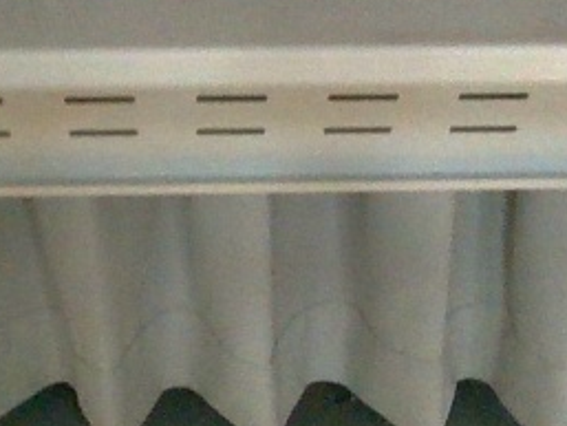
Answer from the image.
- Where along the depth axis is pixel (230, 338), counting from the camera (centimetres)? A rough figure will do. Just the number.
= 77
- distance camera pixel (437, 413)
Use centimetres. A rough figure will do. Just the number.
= 77
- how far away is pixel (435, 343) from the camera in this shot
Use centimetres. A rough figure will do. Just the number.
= 77
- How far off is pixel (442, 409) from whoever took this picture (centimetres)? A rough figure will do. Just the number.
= 76
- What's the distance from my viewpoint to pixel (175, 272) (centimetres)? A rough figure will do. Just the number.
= 80
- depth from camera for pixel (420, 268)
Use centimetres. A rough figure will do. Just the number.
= 81
